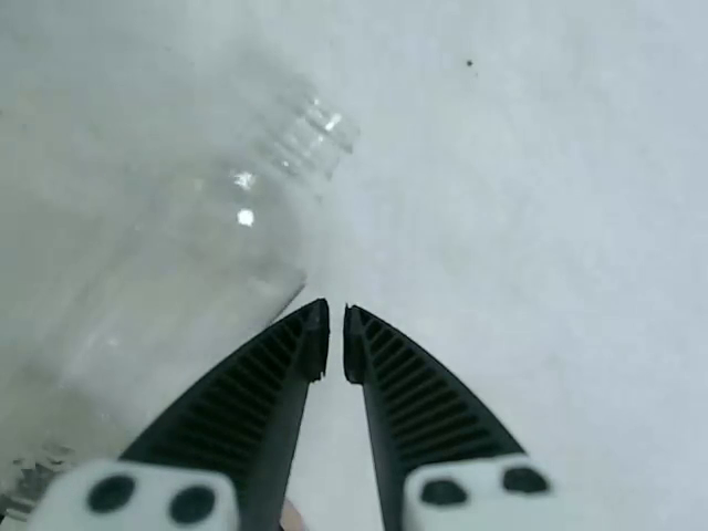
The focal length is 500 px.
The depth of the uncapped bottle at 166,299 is 13.9 centimetres.
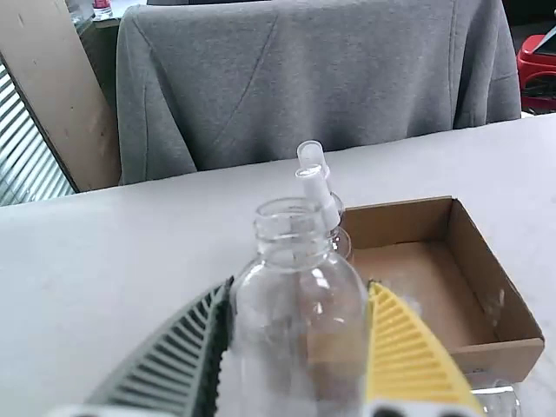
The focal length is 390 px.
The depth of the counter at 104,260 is 44.7 centimetres.
